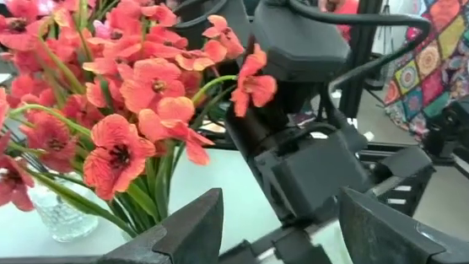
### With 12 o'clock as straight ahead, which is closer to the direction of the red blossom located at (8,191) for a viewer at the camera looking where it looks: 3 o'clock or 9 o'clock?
9 o'clock

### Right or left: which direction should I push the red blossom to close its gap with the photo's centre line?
right

